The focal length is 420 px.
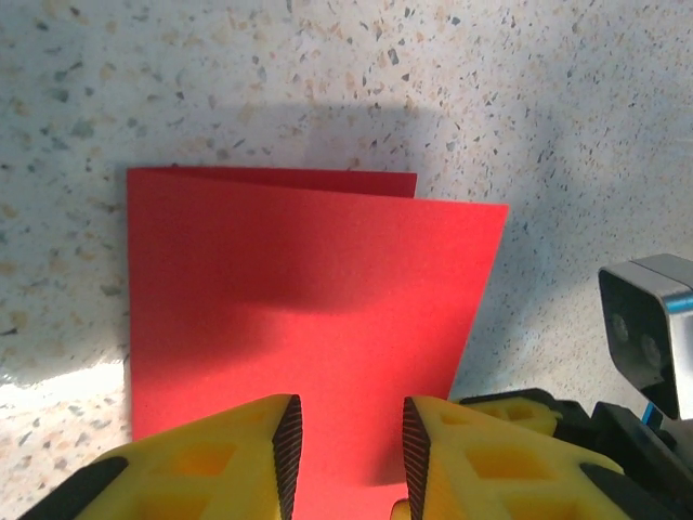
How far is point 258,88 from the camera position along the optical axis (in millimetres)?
102

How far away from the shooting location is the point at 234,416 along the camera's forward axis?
77 millimetres

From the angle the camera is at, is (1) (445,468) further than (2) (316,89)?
No

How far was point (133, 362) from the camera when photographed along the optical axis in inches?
4.07

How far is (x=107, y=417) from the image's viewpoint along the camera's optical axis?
10.5cm

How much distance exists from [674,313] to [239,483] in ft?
0.411

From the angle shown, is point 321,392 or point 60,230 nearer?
point 60,230

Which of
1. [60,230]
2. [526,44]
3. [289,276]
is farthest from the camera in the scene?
[526,44]

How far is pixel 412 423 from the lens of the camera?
0.082m

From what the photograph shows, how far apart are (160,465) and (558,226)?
213 mm

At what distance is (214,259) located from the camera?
0.099m

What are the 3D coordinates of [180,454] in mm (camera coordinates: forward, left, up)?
(67, 26, -31)

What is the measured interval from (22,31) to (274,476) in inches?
3.46

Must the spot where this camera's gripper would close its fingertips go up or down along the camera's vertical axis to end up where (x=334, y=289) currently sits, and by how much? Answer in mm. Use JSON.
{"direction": "up", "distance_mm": 26}

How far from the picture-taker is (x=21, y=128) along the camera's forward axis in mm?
77

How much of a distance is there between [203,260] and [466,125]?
0.105 metres

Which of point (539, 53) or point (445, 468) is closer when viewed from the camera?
point (445, 468)

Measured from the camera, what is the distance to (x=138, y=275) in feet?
0.317

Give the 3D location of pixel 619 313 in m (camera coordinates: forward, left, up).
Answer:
(0.147, -0.096, -0.019)

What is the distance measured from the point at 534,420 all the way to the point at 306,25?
0.156m

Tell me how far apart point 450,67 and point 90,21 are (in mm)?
103

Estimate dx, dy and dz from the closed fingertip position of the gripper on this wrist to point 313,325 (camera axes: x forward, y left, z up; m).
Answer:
(0.022, 0.010, 0.016)

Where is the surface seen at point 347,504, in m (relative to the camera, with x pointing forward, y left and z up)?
(0.152, 0.000, -0.089)

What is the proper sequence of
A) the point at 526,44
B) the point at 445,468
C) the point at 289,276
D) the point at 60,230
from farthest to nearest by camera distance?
the point at 526,44, the point at 289,276, the point at 60,230, the point at 445,468

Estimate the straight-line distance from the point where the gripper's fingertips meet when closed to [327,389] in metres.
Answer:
0.035

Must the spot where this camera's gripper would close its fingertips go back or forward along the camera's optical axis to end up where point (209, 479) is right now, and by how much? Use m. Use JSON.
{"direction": "back", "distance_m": 0.035}

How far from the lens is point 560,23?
16.6 cm
